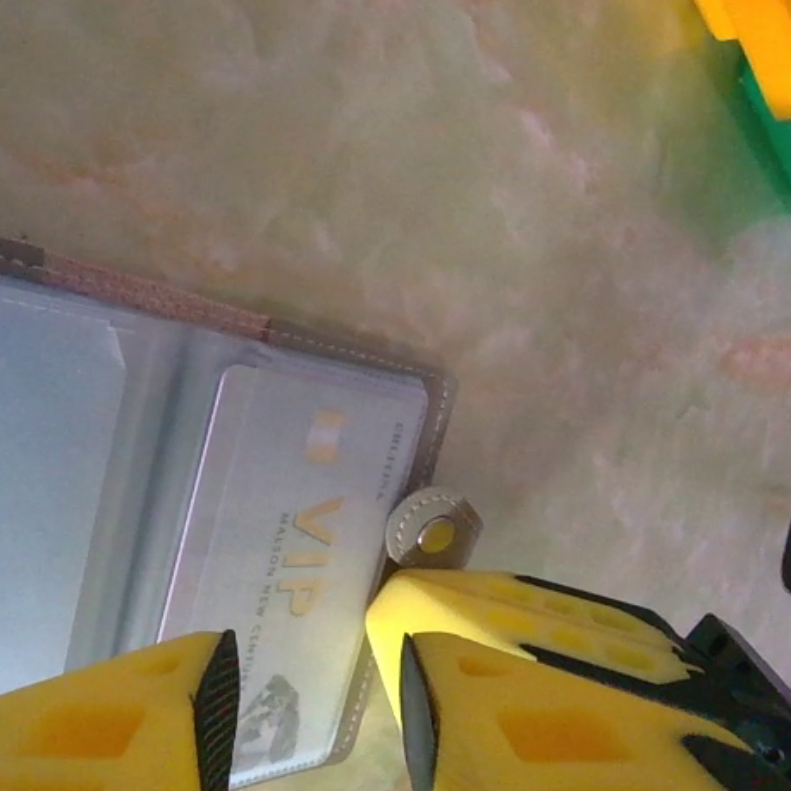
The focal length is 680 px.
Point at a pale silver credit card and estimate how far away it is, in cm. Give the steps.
Position in the image: (308, 447)
Edge pixels: (232, 773), (329, 367)
Size in the image = sqrt((329 - 232)^2 + (773 - 367)^2) = 417 px
True size ≈ 8.9 cm
Depth = focal length * true size / size in the image = 680 * 8.9 / 417 = 14.5 cm
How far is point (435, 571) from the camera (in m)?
0.162
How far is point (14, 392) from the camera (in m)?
0.097
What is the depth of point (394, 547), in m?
0.157
